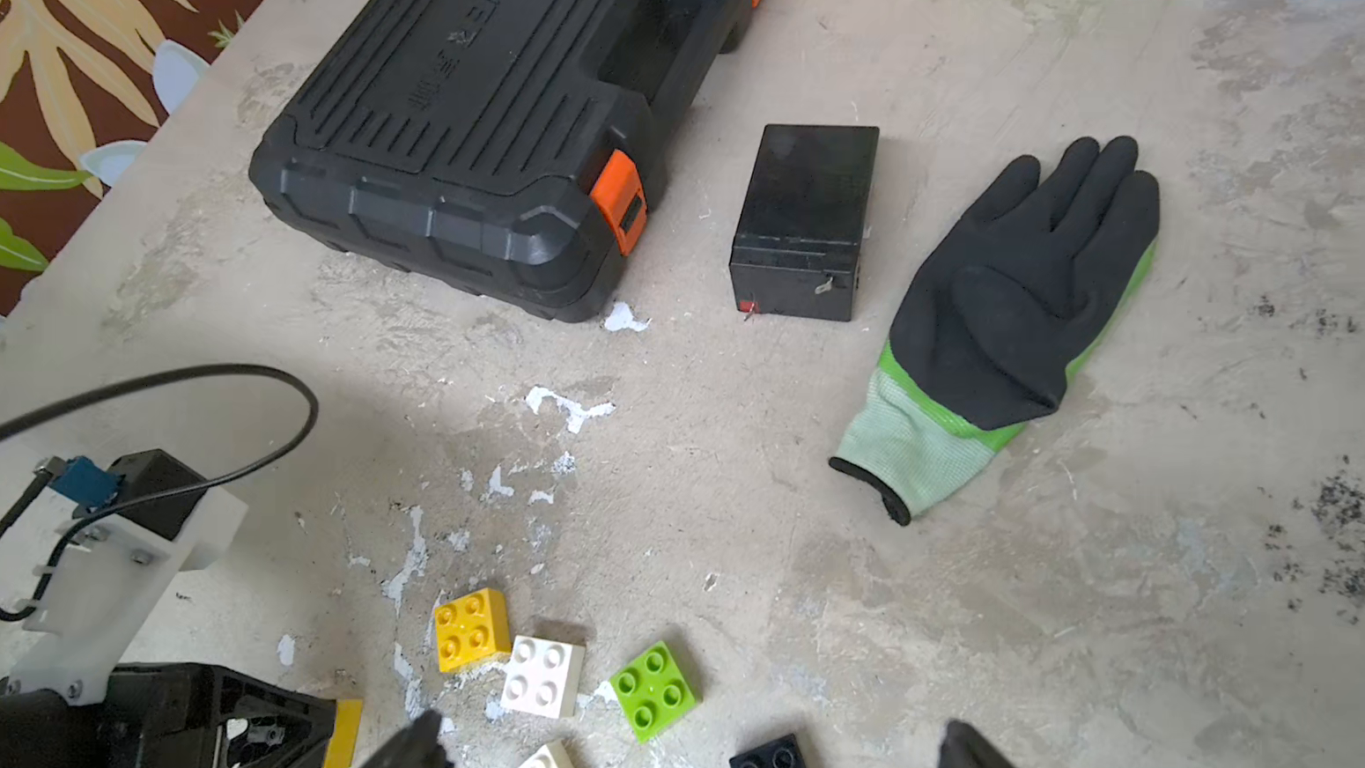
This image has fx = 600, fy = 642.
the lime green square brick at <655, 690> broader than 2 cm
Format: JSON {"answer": true}
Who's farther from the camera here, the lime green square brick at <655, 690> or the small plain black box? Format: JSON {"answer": "small plain black box"}
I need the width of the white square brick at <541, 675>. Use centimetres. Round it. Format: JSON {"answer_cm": 3}
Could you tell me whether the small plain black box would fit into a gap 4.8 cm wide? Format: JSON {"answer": false}
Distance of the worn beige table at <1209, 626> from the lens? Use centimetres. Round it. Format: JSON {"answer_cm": 26}
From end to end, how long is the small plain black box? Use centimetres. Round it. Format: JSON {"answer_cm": 11}
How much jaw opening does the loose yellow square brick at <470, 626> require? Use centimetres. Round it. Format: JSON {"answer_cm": 4}
